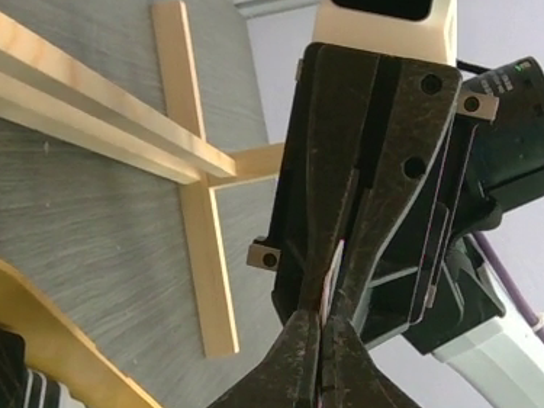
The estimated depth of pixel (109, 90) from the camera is 0.272 m.
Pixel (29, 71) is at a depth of 0.220 m.
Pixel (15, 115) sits 0.264 m from the camera.
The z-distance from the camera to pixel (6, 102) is 0.248 m.
